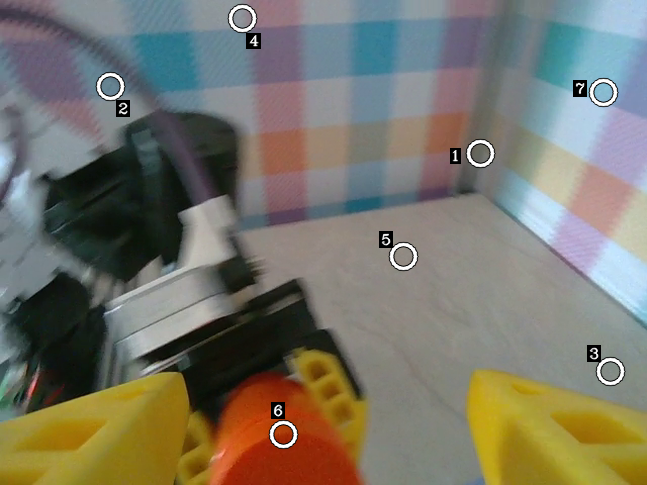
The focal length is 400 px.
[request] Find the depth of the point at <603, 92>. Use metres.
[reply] 0.580
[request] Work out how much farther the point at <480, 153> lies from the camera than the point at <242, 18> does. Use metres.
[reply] 0.251
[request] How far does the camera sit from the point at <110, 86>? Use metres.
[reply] 0.619
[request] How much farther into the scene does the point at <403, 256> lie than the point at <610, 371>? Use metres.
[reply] 0.189
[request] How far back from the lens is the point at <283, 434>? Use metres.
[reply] 0.116
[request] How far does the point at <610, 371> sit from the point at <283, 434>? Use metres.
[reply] 0.563
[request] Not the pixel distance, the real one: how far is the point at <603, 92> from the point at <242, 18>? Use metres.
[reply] 0.553
